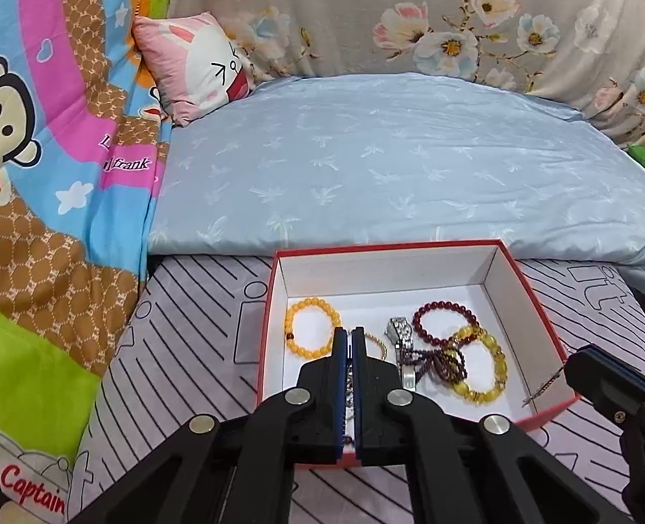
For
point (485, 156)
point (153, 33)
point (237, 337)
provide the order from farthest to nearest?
point (153, 33) > point (485, 156) > point (237, 337)

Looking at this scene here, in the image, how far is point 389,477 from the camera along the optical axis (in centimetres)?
18.9

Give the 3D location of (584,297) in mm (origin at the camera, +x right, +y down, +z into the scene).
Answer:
(325, 48, 284)

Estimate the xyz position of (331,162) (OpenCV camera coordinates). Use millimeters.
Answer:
(13, -158, 476)

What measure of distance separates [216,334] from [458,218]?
0.311 meters

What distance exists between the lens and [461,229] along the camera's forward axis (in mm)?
340

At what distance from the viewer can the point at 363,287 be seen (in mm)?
319

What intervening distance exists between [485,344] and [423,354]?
0.229ft

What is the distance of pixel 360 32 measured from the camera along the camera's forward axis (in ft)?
2.567

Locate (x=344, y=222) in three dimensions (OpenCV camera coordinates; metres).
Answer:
(0.026, -0.046, 0.362)

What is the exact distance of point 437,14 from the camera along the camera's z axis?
0.689 m

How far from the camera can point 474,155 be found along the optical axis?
0.497 m

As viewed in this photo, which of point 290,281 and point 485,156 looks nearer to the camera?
point 290,281

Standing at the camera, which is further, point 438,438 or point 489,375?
point 489,375

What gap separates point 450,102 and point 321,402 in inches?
35.75

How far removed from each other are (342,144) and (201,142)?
30.0cm

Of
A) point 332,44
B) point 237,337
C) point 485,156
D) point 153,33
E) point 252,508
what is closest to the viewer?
point 252,508

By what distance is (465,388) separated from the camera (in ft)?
0.754

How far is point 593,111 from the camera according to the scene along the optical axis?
71.3 cm

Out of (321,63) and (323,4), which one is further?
(321,63)

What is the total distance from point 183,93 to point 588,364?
887 millimetres

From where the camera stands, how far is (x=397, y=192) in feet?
1.334

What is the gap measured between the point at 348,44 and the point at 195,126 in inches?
22.03
